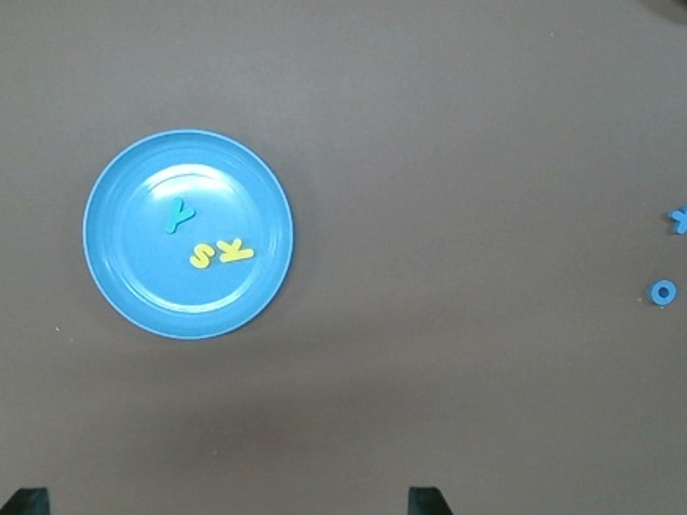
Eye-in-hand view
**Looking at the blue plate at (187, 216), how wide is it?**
19.6 centimeters

